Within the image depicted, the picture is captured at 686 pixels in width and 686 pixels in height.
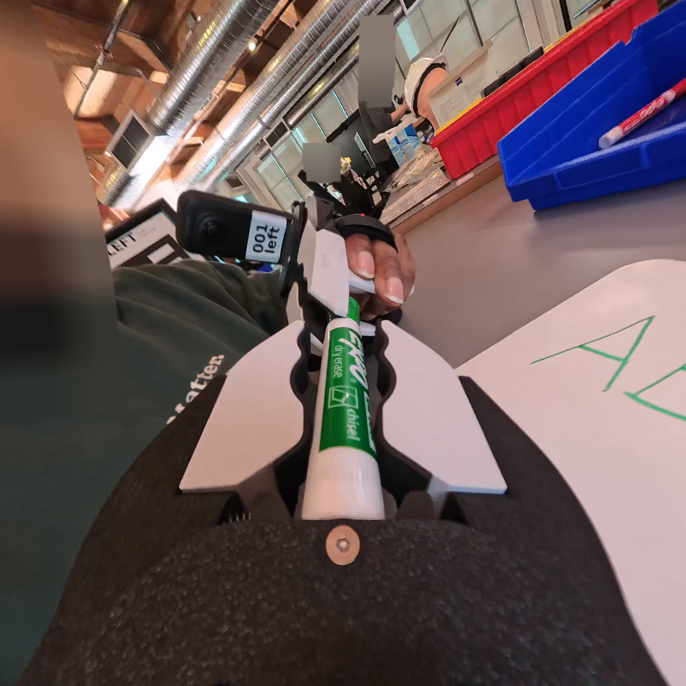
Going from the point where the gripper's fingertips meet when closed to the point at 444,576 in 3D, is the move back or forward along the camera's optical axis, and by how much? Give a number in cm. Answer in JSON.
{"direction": "back", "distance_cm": 9.8}

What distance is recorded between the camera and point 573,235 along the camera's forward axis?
29.8 centimetres

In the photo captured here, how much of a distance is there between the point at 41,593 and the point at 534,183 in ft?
1.817

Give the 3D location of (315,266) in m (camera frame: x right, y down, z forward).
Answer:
(-0.014, -0.038, 0.143)

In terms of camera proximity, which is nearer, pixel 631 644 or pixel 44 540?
pixel 631 644

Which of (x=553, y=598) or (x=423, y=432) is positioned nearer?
(x=553, y=598)

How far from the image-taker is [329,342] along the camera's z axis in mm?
112

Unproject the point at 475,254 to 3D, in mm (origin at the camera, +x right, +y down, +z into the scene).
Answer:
(183, -122, 399)

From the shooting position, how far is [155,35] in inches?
120.56

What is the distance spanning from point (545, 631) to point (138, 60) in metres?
4.726

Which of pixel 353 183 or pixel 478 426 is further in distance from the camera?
pixel 353 183

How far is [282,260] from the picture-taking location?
0.838 ft

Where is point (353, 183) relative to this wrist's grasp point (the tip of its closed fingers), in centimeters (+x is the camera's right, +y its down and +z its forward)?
(12.7, -197.1, 343.5)

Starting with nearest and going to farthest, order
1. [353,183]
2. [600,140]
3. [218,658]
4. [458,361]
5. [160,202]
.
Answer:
1. [218,658]
2. [458,361]
3. [600,140]
4. [160,202]
5. [353,183]

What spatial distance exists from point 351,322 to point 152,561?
96mm

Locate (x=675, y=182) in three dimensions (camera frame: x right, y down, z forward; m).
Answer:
(0.309, -0.150, 0.268)

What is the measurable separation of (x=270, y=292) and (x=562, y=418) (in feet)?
1.232

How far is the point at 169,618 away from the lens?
4.2 cm

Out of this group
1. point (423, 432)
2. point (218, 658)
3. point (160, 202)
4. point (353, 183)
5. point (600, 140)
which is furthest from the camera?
point (353, 183)

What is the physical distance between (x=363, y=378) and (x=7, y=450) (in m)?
0.245

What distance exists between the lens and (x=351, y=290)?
0.172 m

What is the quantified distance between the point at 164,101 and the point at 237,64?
4.646 feet

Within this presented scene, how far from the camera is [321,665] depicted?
0.038 metres

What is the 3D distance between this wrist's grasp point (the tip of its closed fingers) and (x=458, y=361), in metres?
0.153

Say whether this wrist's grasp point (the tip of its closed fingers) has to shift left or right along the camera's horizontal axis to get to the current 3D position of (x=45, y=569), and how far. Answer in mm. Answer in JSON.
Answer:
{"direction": "left", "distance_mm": 171}

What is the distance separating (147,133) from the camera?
3.231m

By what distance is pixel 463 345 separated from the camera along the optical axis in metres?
0.267
